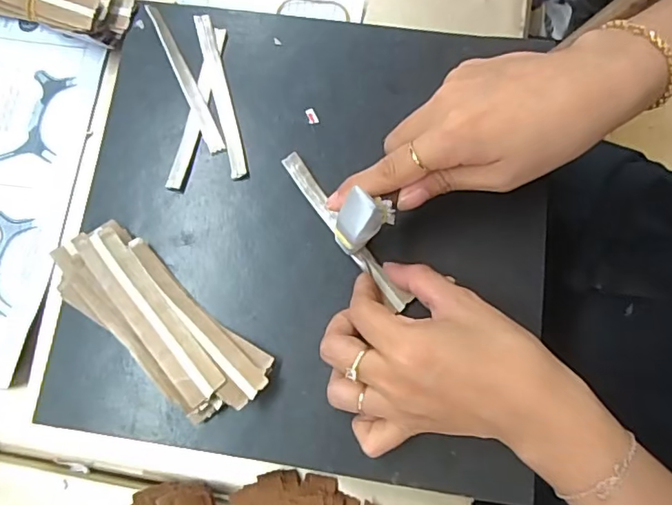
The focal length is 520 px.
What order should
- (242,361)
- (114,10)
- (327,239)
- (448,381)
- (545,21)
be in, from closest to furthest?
(448,381) → (242,361) → (327,239) → (114,10) → (545,21)

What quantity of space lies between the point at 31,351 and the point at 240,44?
0.841 feet

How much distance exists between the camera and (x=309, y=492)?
31.3 centimetres

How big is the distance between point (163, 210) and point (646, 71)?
29.0 centimetres

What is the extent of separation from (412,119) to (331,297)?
0.391 feet

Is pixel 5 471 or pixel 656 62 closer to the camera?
pixel 656 62

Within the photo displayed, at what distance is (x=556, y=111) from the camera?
0.259 meters

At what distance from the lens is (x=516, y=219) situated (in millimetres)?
348

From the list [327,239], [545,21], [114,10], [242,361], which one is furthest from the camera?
[545,21]

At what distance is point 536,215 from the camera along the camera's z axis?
1.131ft

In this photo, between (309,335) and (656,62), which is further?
(309,335)

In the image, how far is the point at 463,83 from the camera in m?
0.275

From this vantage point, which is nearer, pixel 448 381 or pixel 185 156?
pixel 448 381

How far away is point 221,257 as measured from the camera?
13.40 inches

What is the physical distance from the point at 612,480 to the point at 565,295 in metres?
0.185

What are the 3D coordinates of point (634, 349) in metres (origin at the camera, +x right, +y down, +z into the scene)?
(0.210, 0.068, 0.370)

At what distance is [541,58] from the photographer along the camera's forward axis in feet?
0.906

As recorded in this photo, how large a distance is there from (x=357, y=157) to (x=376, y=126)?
0.083ft

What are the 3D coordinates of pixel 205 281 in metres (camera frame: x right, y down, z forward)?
(-0.084, 0.018, 0.338)

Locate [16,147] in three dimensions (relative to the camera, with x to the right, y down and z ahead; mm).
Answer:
(-234, -77, 383)

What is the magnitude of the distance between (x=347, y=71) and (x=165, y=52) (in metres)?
0.129

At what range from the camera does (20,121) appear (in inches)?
15.26

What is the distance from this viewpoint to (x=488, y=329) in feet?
0.882
